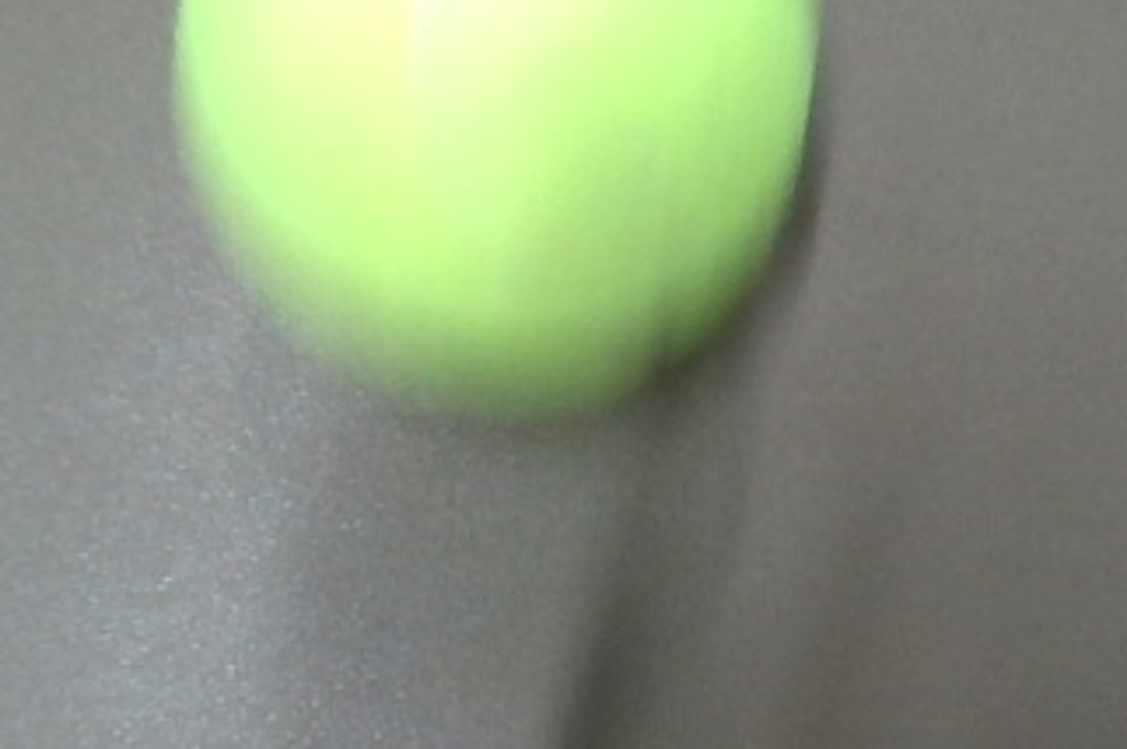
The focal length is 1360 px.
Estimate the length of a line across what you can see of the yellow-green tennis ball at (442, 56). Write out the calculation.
Physical size ≈ 7.4 cm
Edge pixels: (180, 56), (813, 56)
Apparent size = 813 − 180 = 633 px
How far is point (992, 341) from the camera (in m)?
0.172
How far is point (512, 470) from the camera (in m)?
0.169
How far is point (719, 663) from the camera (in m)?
0.170
